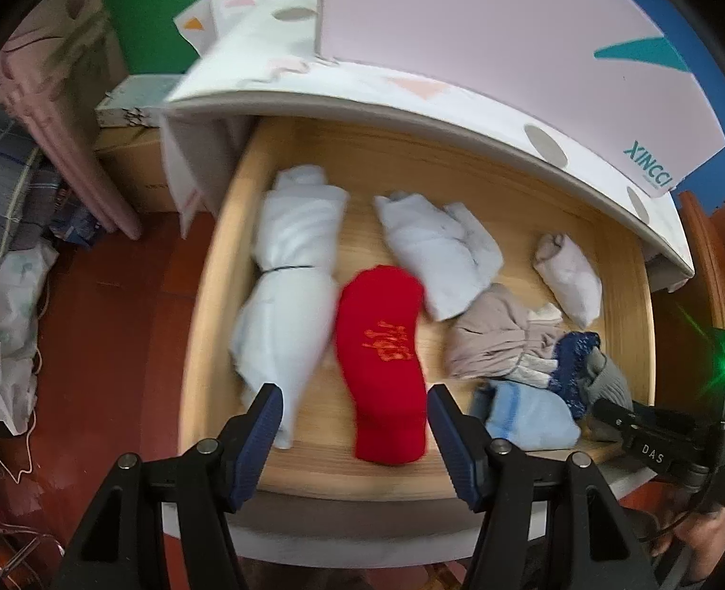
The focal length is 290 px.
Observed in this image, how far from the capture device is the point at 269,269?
6.59 inches

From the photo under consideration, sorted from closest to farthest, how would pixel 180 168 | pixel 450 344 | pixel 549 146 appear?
1. pixel 549 146
2. pixel 180 168
3. pixel 450 344

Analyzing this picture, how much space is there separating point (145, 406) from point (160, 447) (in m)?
0.085

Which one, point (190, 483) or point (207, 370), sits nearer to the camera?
point (190, 483)

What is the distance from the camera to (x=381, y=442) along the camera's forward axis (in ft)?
0.490

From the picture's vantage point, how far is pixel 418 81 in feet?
0.376

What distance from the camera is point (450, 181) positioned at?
26.6 centimetres

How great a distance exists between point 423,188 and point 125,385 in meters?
0.618

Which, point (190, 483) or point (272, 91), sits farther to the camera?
point (272, 91)

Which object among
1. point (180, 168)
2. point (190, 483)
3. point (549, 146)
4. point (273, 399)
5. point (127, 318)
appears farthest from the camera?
point (127, 318)

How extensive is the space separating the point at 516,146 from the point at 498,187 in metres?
0.184

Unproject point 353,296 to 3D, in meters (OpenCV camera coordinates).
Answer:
(-0.006, 0.001, 0.179)

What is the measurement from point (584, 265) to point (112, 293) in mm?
780

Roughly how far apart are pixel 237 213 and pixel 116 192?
42.7 centimetres

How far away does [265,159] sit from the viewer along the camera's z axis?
0.167m

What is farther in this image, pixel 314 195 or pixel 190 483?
pixel 314 195

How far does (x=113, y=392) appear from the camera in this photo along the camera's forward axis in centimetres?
40.8

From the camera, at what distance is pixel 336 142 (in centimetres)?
25.3

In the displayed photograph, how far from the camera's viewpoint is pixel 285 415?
140 mm

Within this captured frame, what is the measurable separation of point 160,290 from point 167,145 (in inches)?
17.81

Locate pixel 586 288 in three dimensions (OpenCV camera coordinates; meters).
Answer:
(0.218, -0.009, 0.224)

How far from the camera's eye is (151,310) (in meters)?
0.461

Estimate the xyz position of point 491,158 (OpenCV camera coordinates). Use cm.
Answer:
(6.3, -6.7, 12.1)
